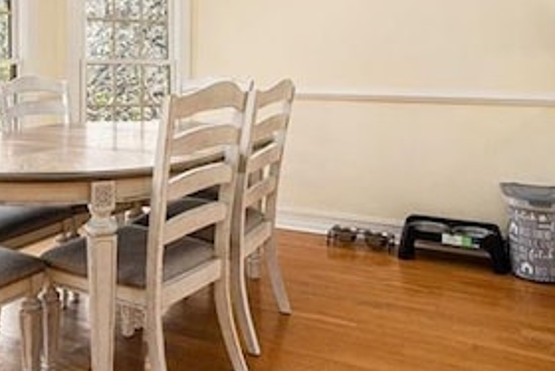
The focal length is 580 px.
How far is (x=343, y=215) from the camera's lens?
12.9ft

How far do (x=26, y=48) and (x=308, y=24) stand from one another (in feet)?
6.05

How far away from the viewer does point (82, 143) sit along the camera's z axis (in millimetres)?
2136

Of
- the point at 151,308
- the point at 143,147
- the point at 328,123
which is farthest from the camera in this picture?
the point at 328,123

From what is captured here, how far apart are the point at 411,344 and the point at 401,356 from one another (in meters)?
0.12

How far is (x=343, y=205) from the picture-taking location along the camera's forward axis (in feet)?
12.9

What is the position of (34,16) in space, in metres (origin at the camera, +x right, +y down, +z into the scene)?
(-1.58, -1.09, 3.50)

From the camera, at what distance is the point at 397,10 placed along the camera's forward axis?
3634 mm

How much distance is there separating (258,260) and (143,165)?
5.37 ft

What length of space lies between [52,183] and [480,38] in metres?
2.76

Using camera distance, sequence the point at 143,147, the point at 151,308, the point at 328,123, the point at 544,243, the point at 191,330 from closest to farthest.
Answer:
the point at 151,308, the point at 143,147, the point at 191,330, the point at 544,243, the point at 328,123

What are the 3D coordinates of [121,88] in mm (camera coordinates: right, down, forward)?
(-1112, -692, 4004)

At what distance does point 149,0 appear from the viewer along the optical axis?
3981mm

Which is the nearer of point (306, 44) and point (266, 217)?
point (266, 217)

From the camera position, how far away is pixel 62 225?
242 cm

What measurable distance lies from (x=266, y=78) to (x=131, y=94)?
3.17 ft

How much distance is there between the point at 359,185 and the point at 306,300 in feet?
3.90

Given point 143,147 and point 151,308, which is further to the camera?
point 143,147

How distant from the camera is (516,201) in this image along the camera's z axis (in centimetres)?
331

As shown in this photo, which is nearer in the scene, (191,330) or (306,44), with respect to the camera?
(191,330)

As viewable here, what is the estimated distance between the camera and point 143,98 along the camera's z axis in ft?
13.3

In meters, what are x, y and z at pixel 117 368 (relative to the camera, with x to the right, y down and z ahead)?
(-0.58, 0.65, 2.14)

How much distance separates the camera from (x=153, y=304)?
69.1 inches
